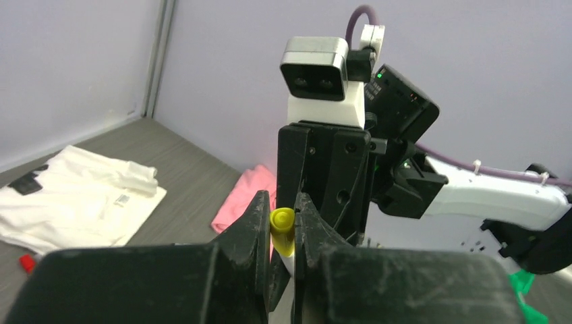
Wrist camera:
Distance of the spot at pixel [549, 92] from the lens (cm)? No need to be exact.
Estimated at 57 cm.
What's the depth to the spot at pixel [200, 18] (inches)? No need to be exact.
The camera is 29 in from the spot at pixel [200, 18].
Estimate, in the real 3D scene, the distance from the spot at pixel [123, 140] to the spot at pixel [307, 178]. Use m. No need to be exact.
Just about 0.70 m.
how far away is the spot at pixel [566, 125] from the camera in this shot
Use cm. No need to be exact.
58 cm, roughly.
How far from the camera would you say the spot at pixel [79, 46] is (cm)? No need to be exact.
It's about 59 cm away.
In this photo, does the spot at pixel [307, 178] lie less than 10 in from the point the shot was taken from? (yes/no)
yes
